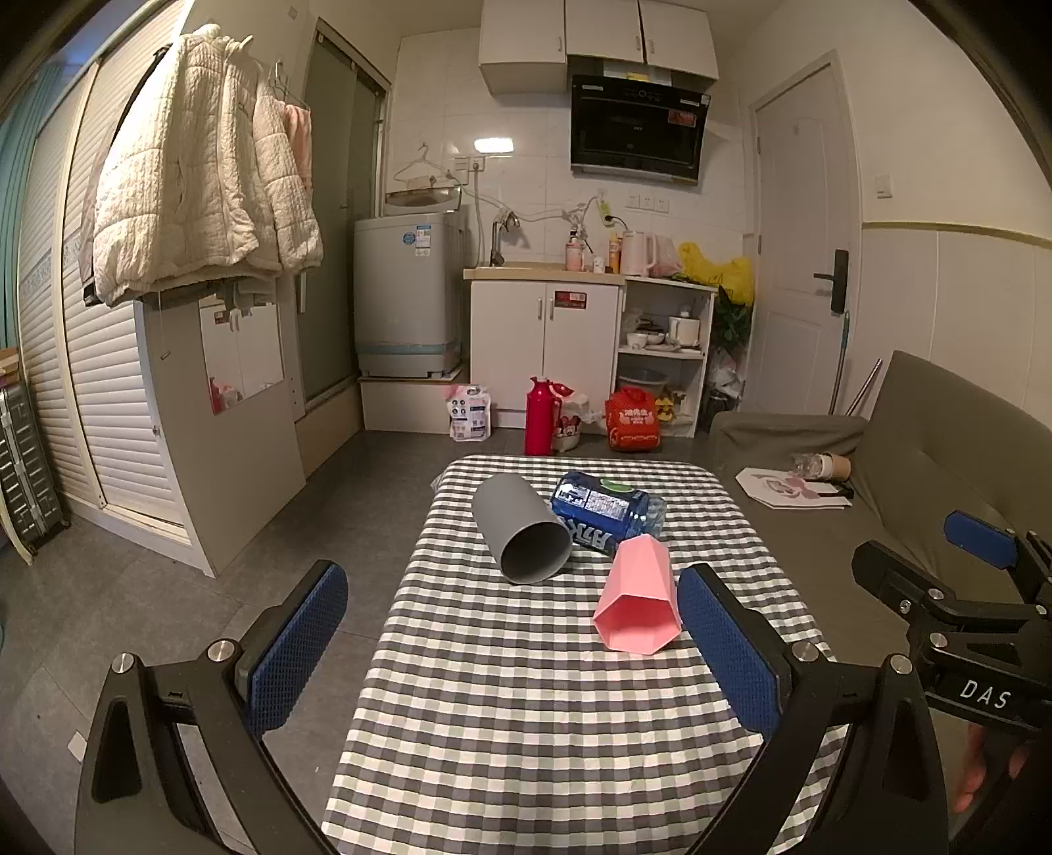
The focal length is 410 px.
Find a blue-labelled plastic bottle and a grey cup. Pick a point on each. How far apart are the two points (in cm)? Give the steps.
Blue-labelled plastic bottle: at (600, 512), depth: about 38.2 cm
Grey cup: at (534, 550), depth: about 39.8 cm
Gap in the image plane: about 7.5 cm
Depth gap = 39.8 - 38.2 = 1.6 cm
Straight-line distance = sqrt(gap in the image plane^2 + depth gap^2) = sqrt(7.5^2 + 1.6^2) = 7.7 cm
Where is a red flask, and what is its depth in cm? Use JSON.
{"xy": [542, 405], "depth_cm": 162.5}
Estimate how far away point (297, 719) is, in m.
0.617
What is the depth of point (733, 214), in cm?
180.5
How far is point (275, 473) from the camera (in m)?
1.279
